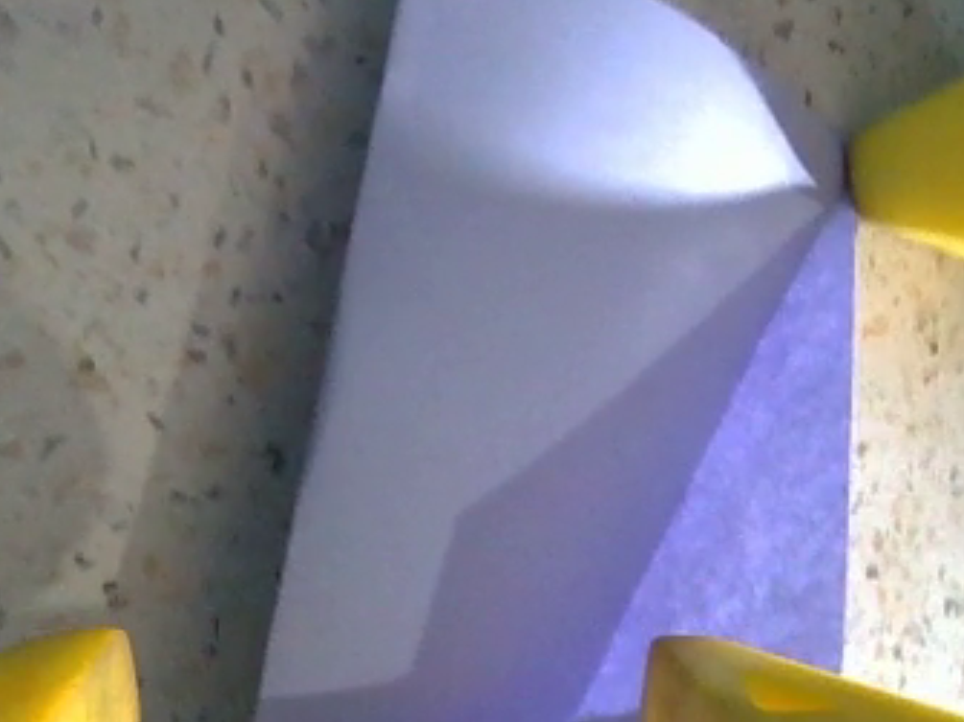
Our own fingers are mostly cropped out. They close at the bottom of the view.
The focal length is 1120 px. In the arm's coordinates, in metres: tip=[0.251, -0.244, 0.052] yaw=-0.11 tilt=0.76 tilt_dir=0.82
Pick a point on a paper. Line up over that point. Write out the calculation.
Paper: at (574, 343)
Spot straight below the gripper: (209, 612)
Offset right in the picture ~ 0.050 m
Offset up in the picture ~ 0.033 m
Picture right, in the arm's axes = (cos(yaw), sin(yaw)) = (cos(-0.11), sin(-0.11)) = (0.994, -0.110)
Picture up, in the arm's axes = (-sin(yaw), cos(yaw)) = (0.110, 0.994)
Move = offset right * picture right + offset up * picture up = 0.050 * (0.994, -0.110) + 0.033 * (0.110, 0.994) = (0.053, 0.027) m
New position = tip + move = (0.251, -0.244) + (0.053, 0.027) = (0.304, -0.217) m
Length of the move = sqrt(0.053**2 + 0.027**2) = 0.059 m
Lined up before moving (within 0.02 m)? 0.059 >= 0.02, so no
